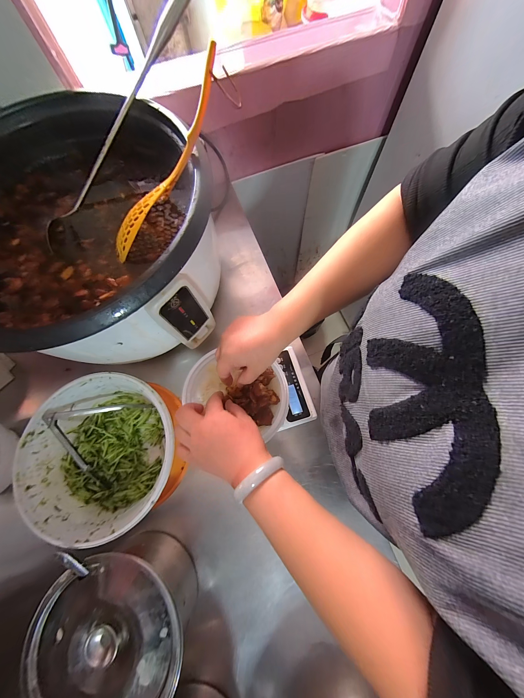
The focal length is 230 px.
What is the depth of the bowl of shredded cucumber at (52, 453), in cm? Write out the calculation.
Edge pixels: (96, 372), (95, 547)
Physical span across the line of sight ≈ 29.9 cm
Span in pixels = √((96 - 95)² + (547 - 372)²) = 175 px
Distance = focal length · physical span / span in pixels = 230 · 29.9 / 175 = 39.3 cm
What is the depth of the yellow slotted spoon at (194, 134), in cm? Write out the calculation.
Edge pixels: (215, 54), (117, 257)
Physical span across the line of sight ≈ 31.4 cm
Span in pixels = √((215 - 117)² + (257 - 54)²) = 225 px
Distance = focal length · physical span / span in pixels = 230 · 31.4 / 225 = 32.1 cm
